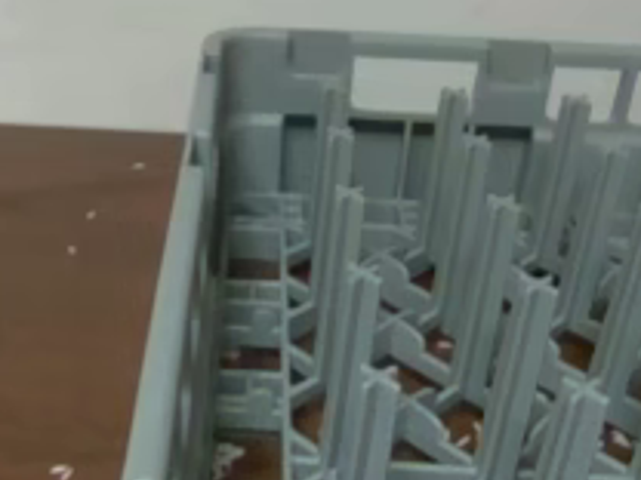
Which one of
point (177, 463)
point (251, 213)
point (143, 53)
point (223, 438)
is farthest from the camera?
point (143, 53)

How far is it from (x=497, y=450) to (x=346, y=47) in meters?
0.225

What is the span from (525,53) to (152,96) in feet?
0.736

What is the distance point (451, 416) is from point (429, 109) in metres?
0.191

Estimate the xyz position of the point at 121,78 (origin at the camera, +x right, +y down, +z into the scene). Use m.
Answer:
(-0.119, -0.096, 0.590)

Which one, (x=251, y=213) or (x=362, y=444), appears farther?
(x=251, y=213)

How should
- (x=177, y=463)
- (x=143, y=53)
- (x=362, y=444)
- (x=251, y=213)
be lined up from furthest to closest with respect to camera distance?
(x=143, y=53), (x=251, y=213), (x=362, y=444), (x=177, y=463)

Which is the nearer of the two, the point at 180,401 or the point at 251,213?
the point at 180,401

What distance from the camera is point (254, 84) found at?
0.487 metres

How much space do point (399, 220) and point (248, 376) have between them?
0.160m

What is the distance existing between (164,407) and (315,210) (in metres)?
0.274

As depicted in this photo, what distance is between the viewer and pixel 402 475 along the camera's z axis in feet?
1.098

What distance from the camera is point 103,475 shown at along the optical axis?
0.342 m

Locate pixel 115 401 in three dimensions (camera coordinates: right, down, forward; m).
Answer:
(-0.079, 0.062, 0.378)

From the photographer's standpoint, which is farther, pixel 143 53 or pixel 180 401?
pixel 143 53

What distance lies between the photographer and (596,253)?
46.3cm

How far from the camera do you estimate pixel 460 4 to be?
0.577 metres

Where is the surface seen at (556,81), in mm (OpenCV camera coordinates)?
(118, -81, 531)

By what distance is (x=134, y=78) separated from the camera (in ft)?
1.936

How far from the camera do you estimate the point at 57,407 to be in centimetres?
37.2

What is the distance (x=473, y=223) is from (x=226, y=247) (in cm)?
10.8

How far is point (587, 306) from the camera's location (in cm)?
46.1

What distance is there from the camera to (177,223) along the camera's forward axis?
0.304m
